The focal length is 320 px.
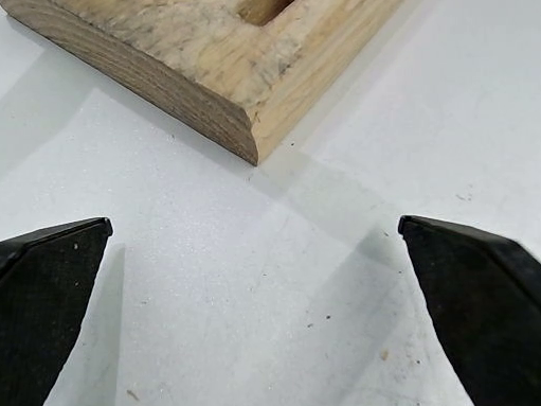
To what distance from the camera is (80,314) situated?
8.0cm

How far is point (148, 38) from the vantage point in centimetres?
10.8

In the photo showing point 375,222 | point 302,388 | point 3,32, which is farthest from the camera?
point 3,32

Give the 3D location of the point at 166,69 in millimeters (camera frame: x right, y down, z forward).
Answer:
(-34, -44, 104)

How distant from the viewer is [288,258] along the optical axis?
0.104 m

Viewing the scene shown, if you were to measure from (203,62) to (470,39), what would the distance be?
121mm

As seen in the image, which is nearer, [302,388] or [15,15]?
[302,388]

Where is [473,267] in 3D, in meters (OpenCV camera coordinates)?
(0.042, 0.013, 0.068)

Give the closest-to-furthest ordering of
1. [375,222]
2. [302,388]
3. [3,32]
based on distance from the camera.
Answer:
[302,388]
[375,222]
[3,32]

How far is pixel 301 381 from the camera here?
3.50 inches

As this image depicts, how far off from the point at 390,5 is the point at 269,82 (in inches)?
3.41

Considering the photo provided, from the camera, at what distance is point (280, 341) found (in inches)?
3.68

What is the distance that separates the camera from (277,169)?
0.387ft

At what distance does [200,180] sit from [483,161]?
0.103 m

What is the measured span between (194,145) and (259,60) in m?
0.040

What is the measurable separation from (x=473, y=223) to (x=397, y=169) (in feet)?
0.098

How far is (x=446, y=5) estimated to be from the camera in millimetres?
157

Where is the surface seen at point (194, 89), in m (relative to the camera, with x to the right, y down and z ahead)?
(-0.025, -0.037, 0.103)

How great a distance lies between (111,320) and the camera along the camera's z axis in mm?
95

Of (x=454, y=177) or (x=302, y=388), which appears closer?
(x=302, y=388)

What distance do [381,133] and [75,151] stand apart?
0.118 m

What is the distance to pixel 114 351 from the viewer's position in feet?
0.300
